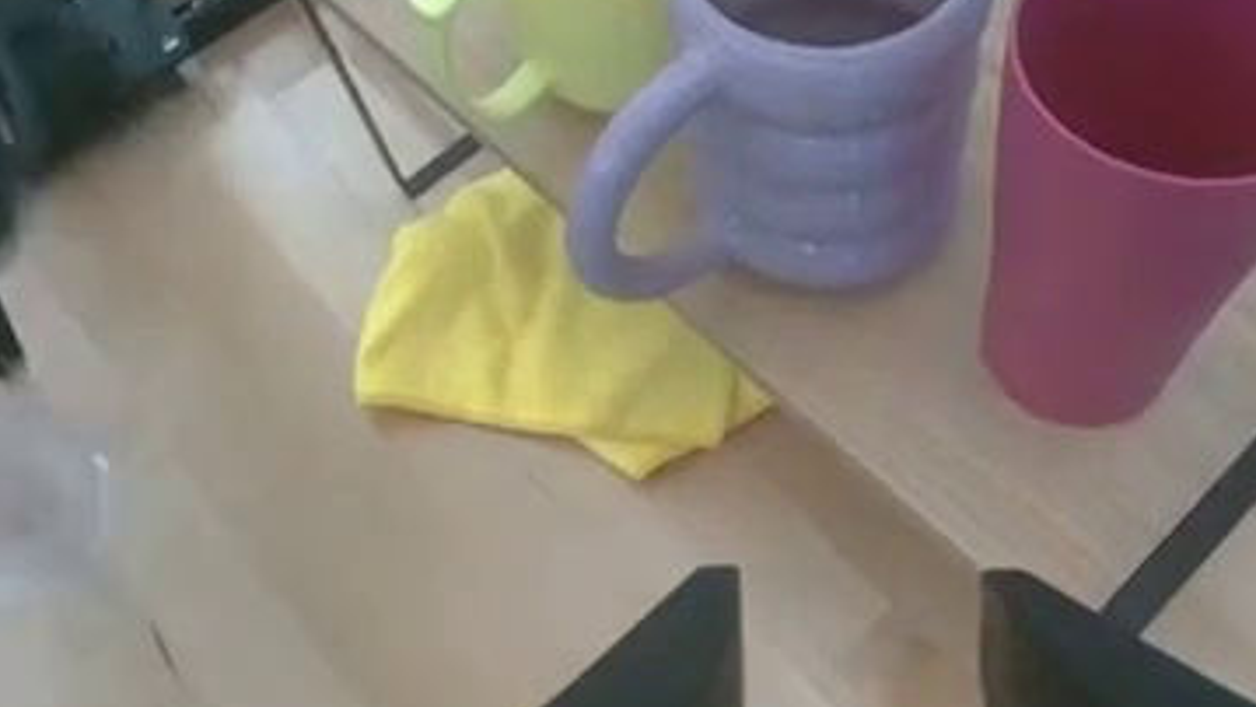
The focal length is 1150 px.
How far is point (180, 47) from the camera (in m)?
0.605
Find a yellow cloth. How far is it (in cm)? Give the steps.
Location: (495, 348)
Opposite edges: (394, 250), (649, 473)
Size in the image = sqrt((649 - 394)^2 + (473 - 250)^2) = 339 px
Real size: about 15.8 cm
Distance from the camera = focal length * real size / size in the image = 1150 * 15.8 / 339 = 53.6 cm
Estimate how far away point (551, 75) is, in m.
0.384
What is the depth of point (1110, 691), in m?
0.080
